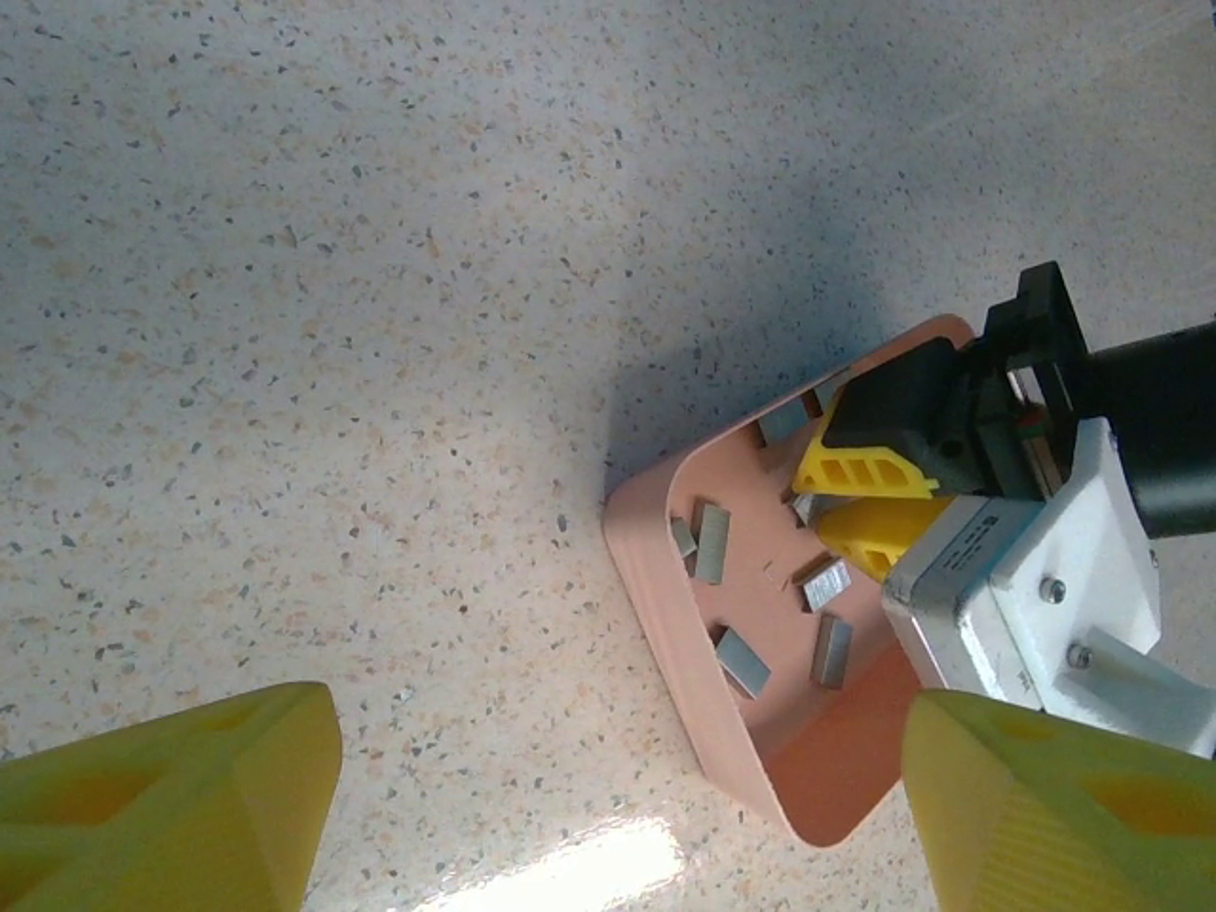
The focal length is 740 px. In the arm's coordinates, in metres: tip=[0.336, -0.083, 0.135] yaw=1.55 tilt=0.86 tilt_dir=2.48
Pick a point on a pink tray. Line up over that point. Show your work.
Pink tray: pixel (808, 755)
Spot straight below the gripper: (353, 652)
Gap right in the picture ≈ 0.165 m
Gap up in the picture ≈ -0.043 m
Picture right, in the arm's axes = (cos(yaw), sin(yaw)) = (cos(1.55), sin(1.55)) = (0.021, 1.000)
Picture up, in the arm's axes = (-sin(yaw), cos(yaw)) = (-1.000, 0.021)
Move = gap right × picture right + gap up × picture up = 0.165 × (0.021, 1.000) + (-0.043) × (-1.000, 0.021) = (0.046, 0.164) m
Goal = tip + move = (0.336, -0.083) + (0.046, 0.164) = (0.382, 0.081) m
Length of the move = √(0.046² + 0.164²) = 0.170 m
Lined up already (within 0.02 m)? 0.170 ≥ 0.02, so no
